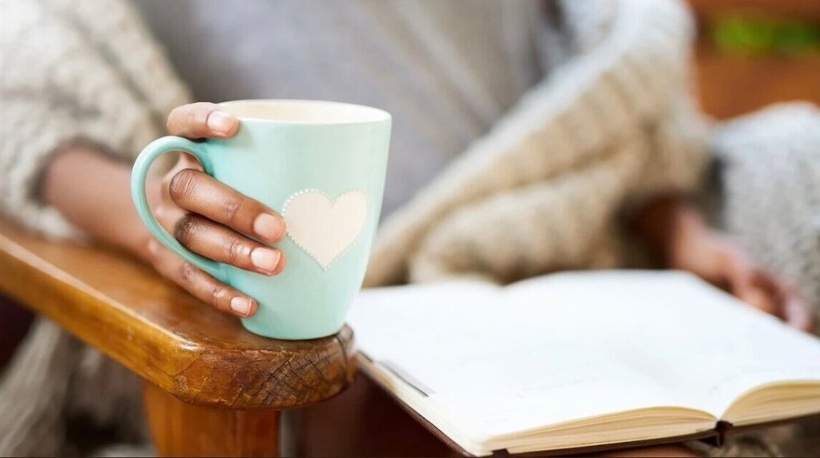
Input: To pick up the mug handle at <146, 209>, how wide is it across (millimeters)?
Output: 39 mm
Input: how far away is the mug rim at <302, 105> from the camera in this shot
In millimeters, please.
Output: 622 mm
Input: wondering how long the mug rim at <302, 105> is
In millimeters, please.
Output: 89 mm
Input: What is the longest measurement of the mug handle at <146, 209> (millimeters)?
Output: 70 mm
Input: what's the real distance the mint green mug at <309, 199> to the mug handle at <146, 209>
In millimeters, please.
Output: 79 mm
